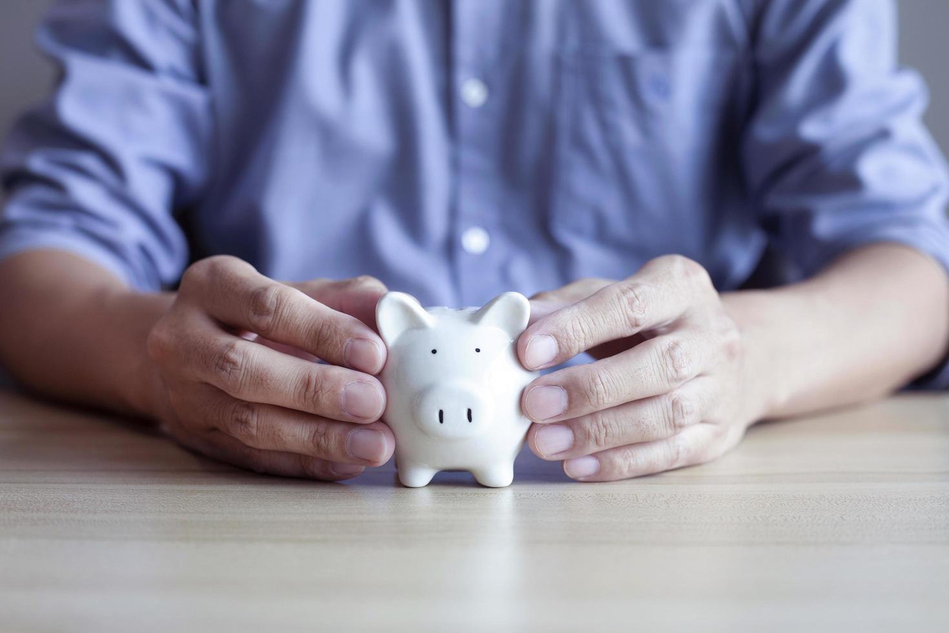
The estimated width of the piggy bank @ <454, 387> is 0.071 m.
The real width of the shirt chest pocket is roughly 0.106 m.
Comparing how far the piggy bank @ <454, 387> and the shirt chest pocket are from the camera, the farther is the shirt chest pocket.
